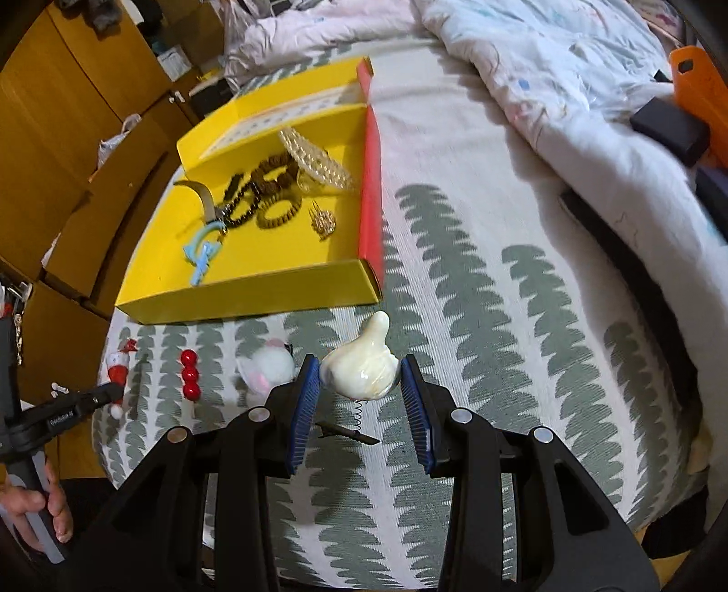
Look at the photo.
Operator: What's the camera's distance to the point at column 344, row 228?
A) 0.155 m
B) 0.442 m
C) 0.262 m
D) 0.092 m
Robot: C)
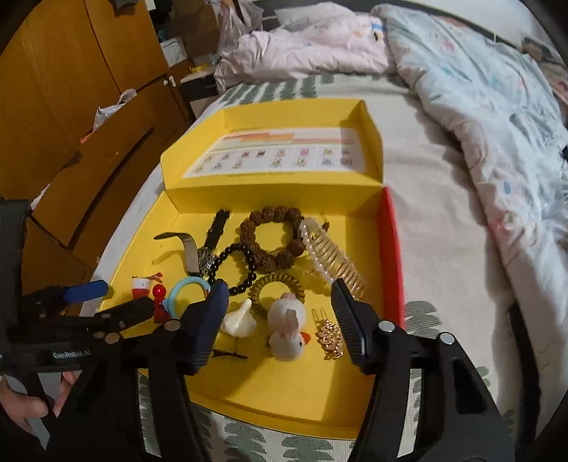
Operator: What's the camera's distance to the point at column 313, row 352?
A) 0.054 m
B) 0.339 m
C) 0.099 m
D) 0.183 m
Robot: D)
